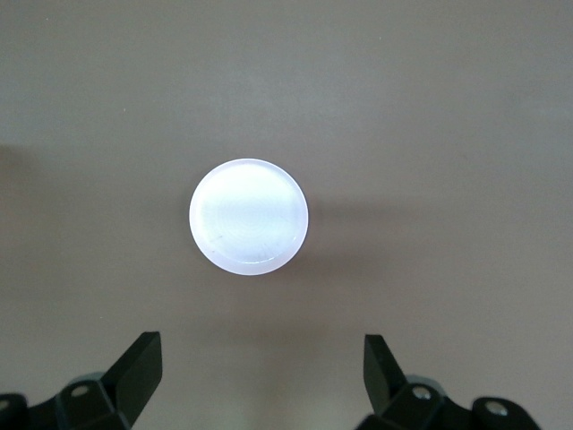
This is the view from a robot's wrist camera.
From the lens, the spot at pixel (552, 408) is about 24.3 inches away.
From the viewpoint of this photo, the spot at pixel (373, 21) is 19.8 inches away.
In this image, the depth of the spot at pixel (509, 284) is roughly 22.8 inches.
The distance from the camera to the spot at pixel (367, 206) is 21.9 inches.
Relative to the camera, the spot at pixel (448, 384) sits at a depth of 24.1 inches.
